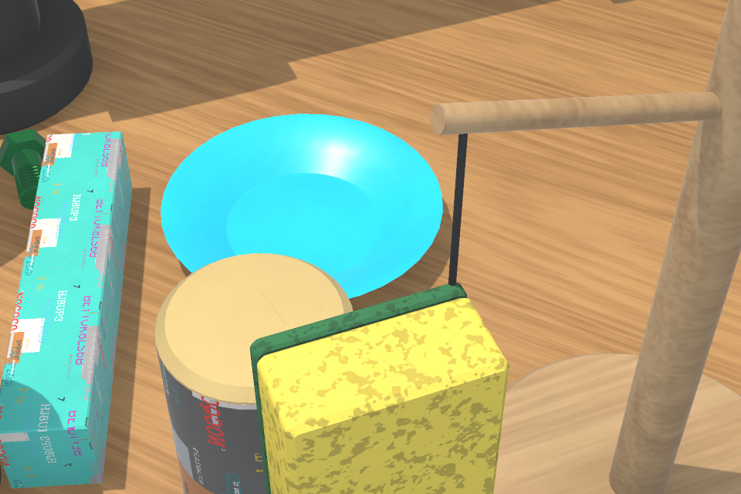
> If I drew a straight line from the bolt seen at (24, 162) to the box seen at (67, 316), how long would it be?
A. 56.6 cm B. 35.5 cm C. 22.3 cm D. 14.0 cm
D
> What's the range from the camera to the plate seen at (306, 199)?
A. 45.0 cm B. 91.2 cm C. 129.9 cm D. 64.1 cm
D
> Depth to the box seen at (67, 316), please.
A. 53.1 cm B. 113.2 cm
A
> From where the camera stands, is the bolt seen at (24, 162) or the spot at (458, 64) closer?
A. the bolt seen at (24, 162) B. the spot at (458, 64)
A
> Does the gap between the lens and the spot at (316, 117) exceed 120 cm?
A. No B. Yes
A
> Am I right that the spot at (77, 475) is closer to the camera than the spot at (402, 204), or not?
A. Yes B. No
A
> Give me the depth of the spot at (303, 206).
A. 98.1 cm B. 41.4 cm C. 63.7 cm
C
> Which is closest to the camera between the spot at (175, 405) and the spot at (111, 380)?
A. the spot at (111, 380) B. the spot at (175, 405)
B
